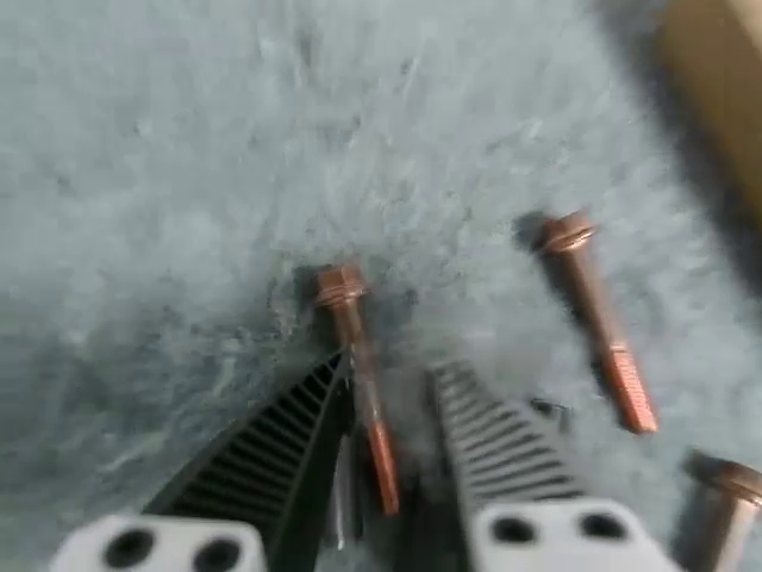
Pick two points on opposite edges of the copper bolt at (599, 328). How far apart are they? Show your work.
True size: about 7.0 cm
Edges: (563, 219), (633, 431)
Apparent size = sqrt((633 - 563)^2 + (431 - 219)^2) = 223 px
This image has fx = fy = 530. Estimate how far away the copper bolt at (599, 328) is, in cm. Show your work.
Distance = focal length * true size / apparent size = 530 * 7.0 / 223 = 16.6 cm
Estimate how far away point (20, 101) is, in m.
0.171
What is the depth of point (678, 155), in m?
0.196
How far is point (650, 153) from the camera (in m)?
0.195
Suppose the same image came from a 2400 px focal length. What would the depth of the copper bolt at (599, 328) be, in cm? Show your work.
Distance = focal length * true size / apparent size = 2400 * 7.0 / 223 = 75.3 cm
